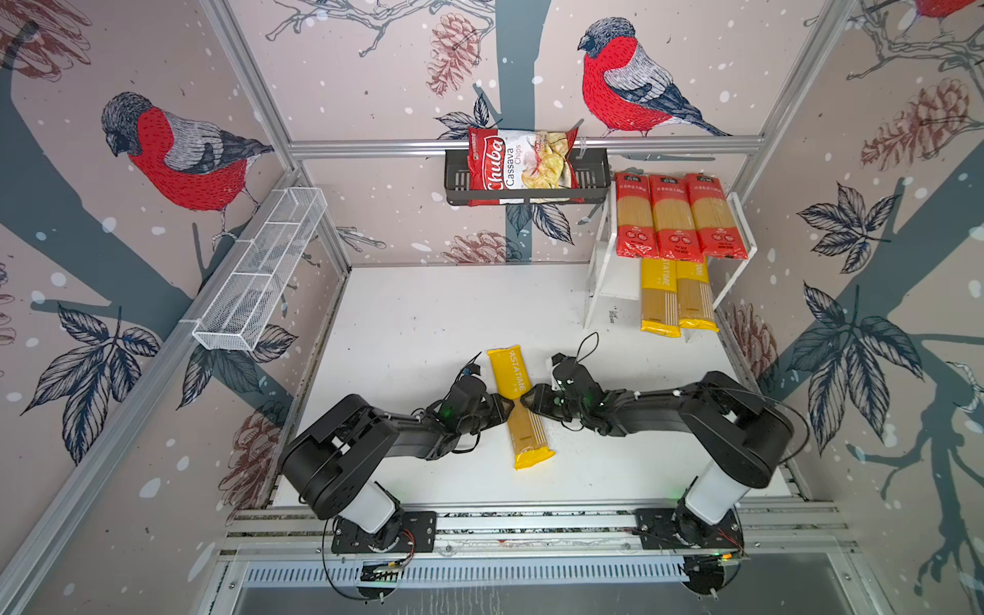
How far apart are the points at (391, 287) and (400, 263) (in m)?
0.11
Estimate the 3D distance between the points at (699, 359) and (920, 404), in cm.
43.6
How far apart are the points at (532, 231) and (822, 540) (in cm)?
99.0
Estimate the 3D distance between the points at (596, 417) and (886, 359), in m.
0.52
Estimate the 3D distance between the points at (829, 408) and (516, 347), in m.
0.70
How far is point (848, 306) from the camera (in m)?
0.72
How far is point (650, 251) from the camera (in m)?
0.77
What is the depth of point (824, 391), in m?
0.79
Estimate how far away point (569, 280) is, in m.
1.25
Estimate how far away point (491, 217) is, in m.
1.15
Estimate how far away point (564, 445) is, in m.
0.86
